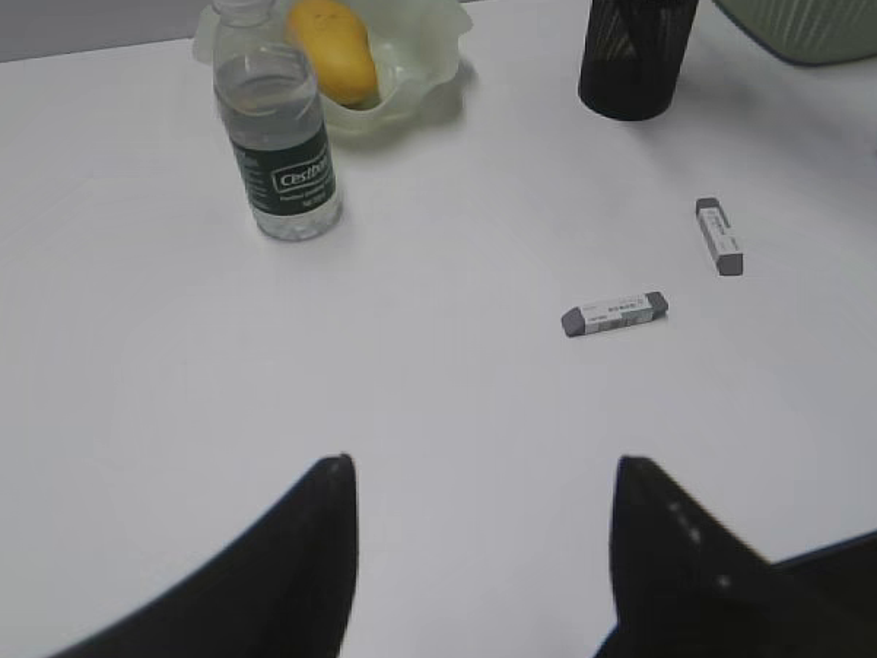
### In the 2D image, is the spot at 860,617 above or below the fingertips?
below

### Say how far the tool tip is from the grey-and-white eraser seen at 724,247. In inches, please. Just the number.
15.6

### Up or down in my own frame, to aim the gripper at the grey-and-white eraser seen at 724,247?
down

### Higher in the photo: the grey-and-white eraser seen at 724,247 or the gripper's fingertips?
the grey-and-white eraser seen at 724,247

